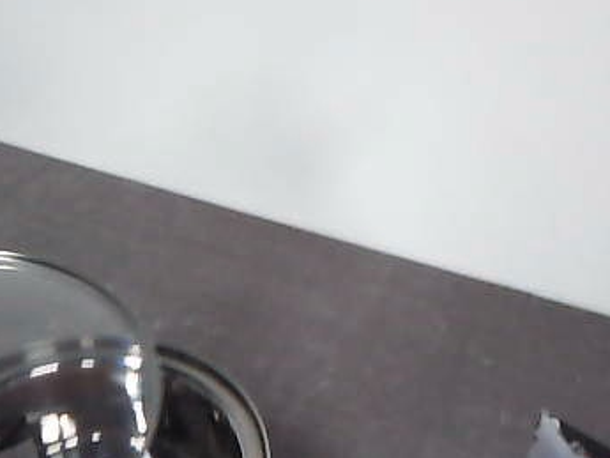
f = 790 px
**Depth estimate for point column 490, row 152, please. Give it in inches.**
31.7 in

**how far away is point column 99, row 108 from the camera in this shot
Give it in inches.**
37.6 in

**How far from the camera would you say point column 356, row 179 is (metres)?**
0.878 m

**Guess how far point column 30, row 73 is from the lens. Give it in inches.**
38.0 in

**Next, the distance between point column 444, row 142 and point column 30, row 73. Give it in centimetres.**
50.2 cm

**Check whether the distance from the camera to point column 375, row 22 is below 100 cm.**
Yes

